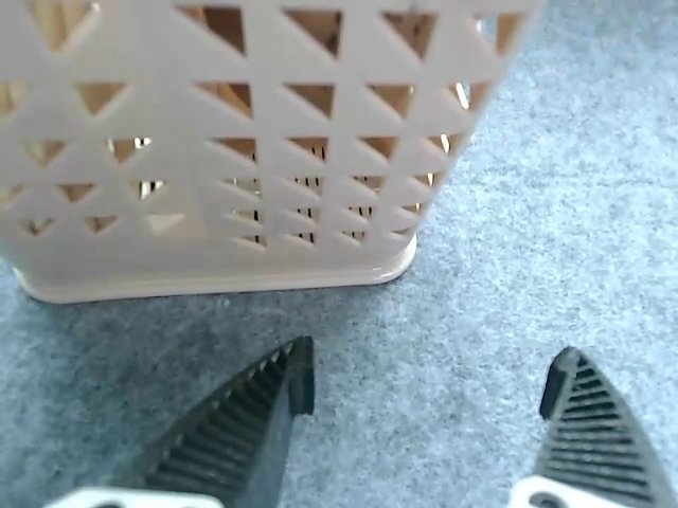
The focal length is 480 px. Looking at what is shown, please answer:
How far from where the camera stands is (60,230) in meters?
0.137

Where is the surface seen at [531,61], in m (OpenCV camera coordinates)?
(0.093, -0.098, 0.244)

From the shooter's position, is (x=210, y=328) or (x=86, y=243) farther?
(x=210, y=328)

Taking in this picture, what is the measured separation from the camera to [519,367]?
0.178 metres

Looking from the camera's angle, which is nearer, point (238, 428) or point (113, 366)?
point (238, 428)

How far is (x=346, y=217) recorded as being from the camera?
0.151m

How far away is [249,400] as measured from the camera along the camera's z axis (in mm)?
98

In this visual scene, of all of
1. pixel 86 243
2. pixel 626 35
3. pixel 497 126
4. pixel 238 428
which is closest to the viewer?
pixel 238 428

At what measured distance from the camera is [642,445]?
82 millimetres

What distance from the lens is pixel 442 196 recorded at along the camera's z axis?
205mm

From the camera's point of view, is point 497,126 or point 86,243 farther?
point 497,126

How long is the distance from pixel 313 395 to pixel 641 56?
0.258m

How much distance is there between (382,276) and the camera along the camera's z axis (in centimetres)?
18.6

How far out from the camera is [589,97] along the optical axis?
0.784ft

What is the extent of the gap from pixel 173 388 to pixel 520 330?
0.421 ft

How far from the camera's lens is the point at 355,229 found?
0.159 meters

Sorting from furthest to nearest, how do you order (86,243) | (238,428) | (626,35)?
(626,35), (86,243), (238,428)

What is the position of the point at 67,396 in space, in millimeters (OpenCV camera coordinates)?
(-92, 46, 157)

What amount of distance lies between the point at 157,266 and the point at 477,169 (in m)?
0.138

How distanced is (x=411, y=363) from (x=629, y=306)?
95 millimetres

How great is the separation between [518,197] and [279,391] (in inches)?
5.88

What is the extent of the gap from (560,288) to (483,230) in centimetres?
3.8

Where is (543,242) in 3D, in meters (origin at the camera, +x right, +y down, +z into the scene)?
(0.082, -0.005, 0.202)
